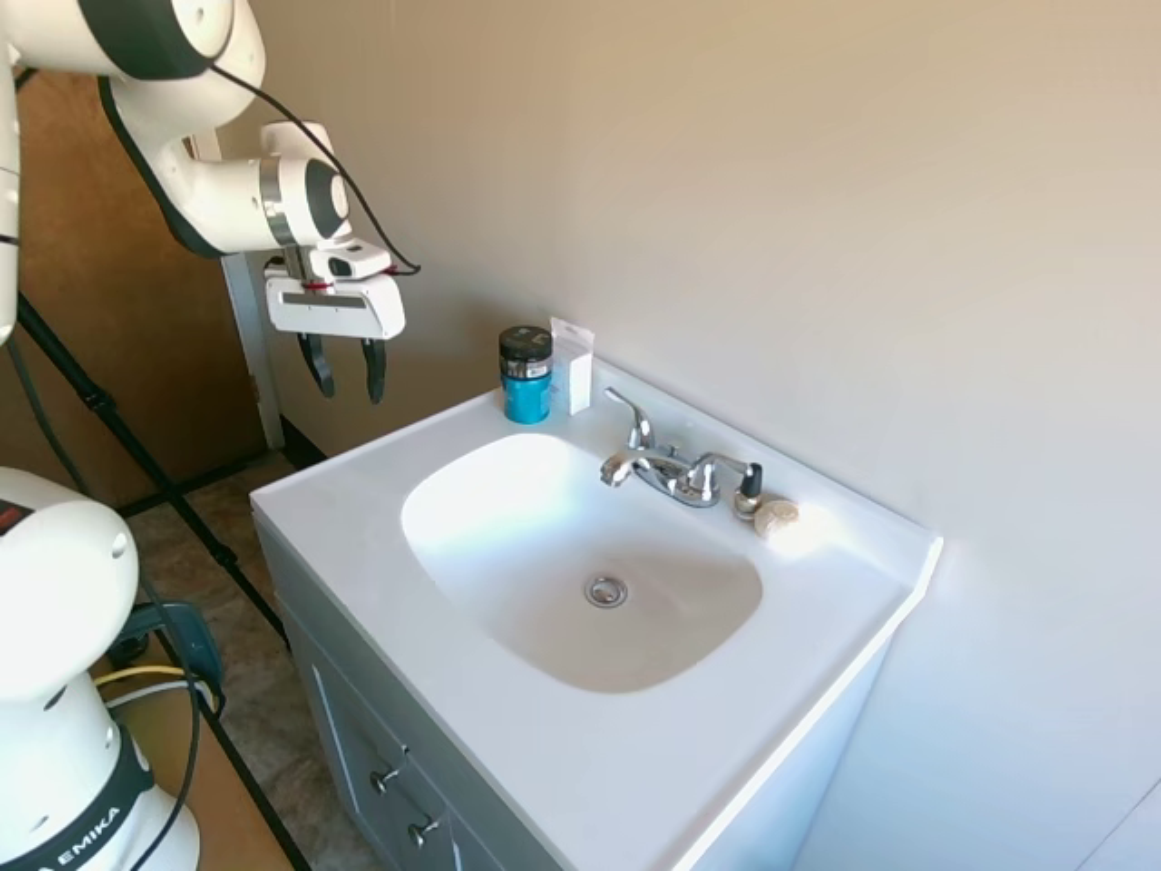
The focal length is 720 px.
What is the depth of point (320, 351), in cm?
97.5
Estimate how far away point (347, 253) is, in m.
0.871
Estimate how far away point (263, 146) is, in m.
0.817
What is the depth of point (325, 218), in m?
0.775
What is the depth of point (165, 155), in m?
0.647
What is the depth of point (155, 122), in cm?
59.0
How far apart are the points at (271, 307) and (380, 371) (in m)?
0.169
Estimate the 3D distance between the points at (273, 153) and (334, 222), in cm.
9.4
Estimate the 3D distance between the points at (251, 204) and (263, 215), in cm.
1.5
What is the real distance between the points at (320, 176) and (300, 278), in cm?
15.4
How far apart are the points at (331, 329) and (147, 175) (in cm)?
29.1
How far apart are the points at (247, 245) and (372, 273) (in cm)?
14.4
